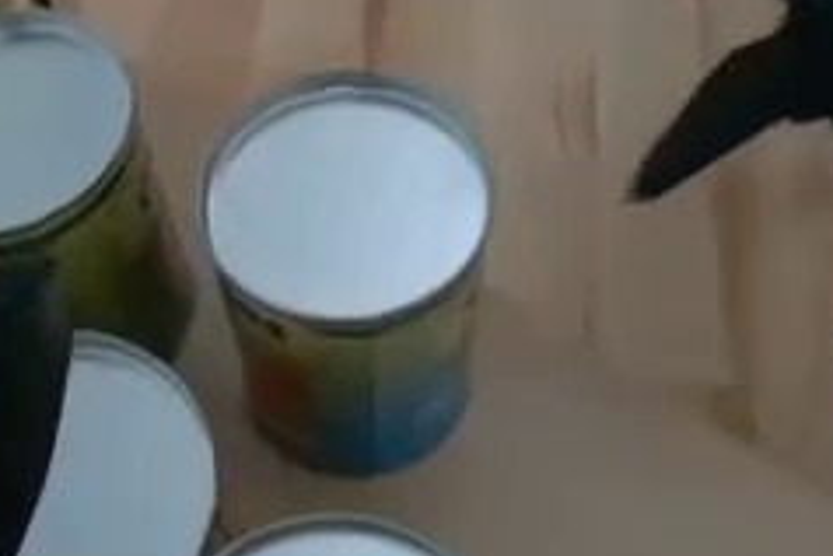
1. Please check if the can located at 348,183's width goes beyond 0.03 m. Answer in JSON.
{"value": true}
